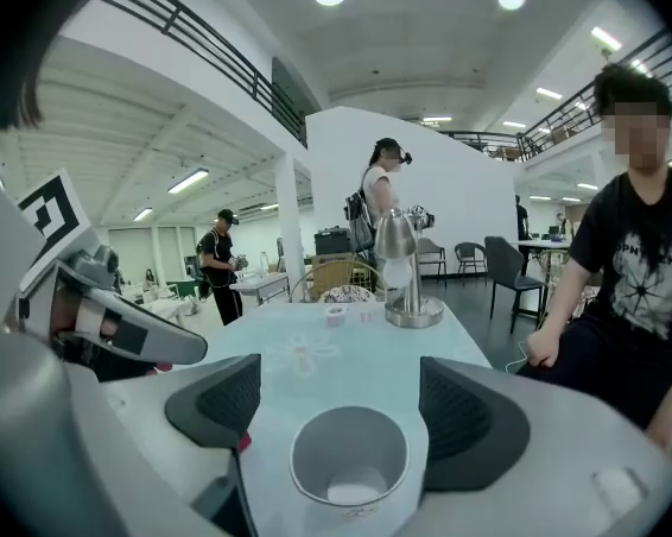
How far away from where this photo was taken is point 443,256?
8.828 ft

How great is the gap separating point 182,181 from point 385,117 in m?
3.805

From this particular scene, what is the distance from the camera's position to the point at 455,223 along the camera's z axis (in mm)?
2698

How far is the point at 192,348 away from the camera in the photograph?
11.1cm

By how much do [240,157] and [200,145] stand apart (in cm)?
80.9

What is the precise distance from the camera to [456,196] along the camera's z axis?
103.87 inches

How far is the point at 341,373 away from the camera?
0.260 m

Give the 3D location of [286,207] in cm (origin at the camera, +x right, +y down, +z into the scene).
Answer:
(-75.5, -93.9, 264.4)

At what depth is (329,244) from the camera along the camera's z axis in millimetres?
2659

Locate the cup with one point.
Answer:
(348,454)

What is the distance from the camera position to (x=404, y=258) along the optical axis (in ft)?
0.783

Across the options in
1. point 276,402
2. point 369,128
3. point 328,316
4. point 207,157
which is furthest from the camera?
point 369,128

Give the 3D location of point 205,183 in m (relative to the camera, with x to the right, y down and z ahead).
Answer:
(-2.935, -1.927, 3.363)

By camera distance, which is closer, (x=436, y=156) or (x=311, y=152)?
(x=436, y=156)

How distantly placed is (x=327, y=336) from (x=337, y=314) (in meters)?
0.069

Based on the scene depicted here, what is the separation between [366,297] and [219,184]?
13.801ft

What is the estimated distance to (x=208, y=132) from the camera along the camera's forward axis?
1.806 metres

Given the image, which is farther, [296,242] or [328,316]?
[296,242]
